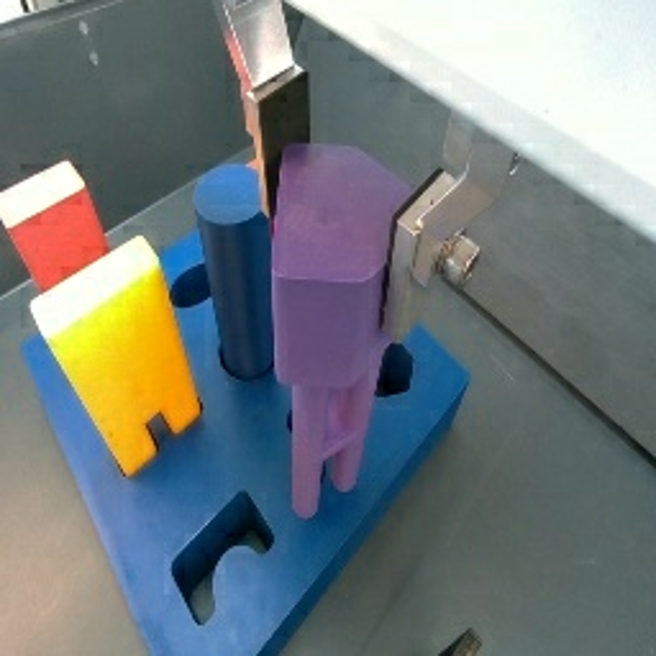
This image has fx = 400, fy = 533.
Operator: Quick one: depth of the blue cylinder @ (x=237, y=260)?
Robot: 21.3 cm
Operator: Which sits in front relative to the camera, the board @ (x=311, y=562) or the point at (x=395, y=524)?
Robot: the board @ (x=311, y=562)
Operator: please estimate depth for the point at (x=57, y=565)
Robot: 25.9 cm
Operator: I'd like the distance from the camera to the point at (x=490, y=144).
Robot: 8.7 cm
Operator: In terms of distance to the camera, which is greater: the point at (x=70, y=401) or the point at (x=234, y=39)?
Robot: the point at (x=70, y=401)
